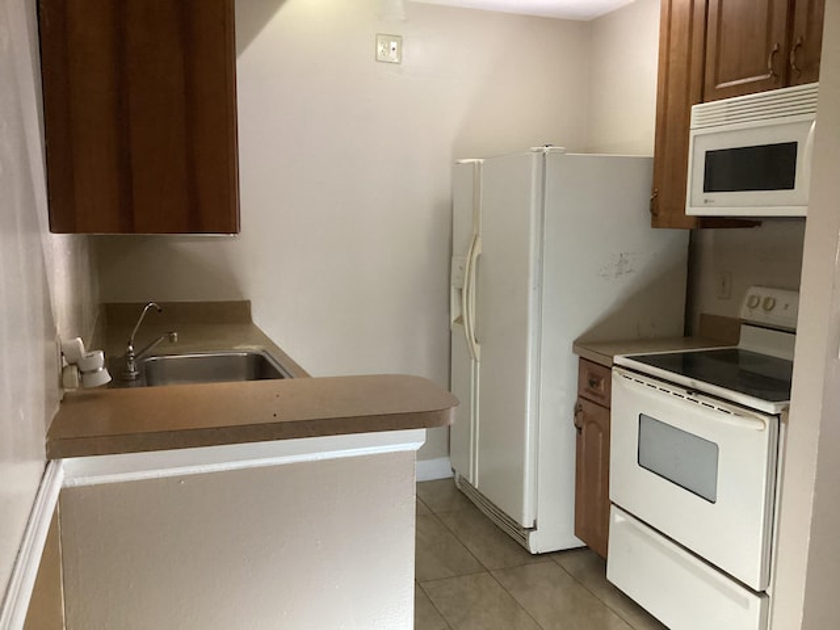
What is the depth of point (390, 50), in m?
3.34
